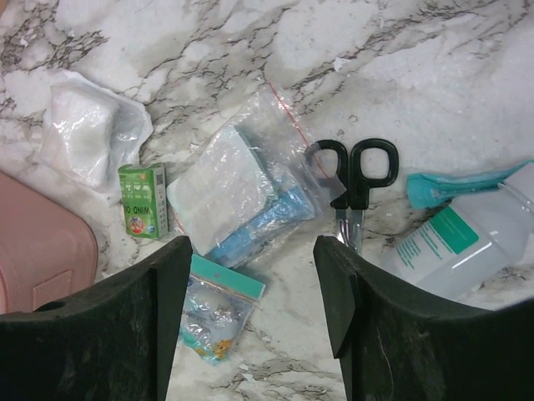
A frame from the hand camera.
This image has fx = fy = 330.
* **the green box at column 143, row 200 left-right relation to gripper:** left
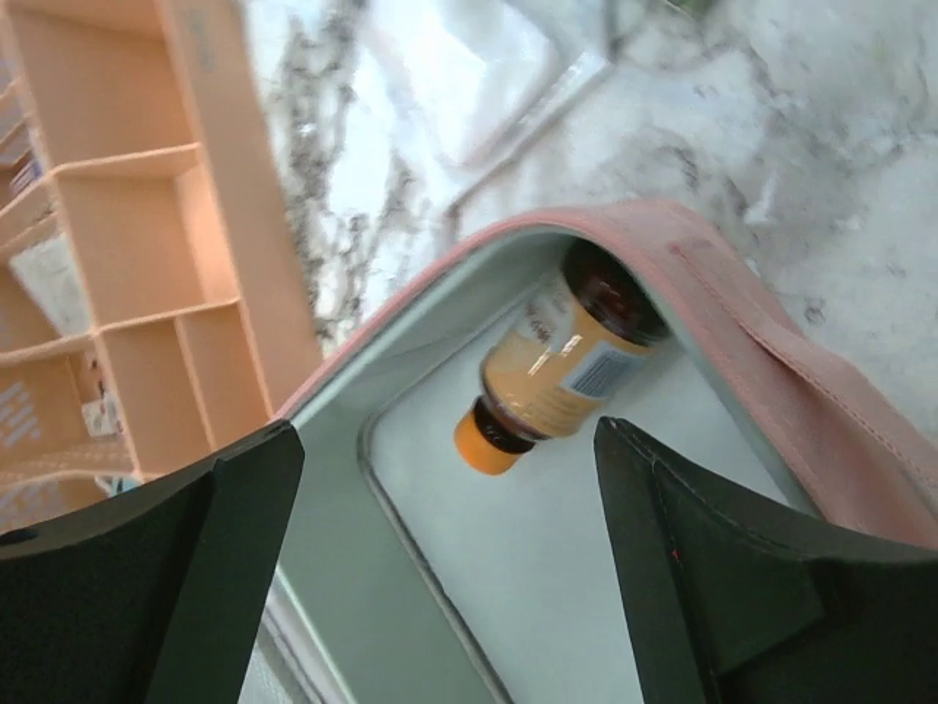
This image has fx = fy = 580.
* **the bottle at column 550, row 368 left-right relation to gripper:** right
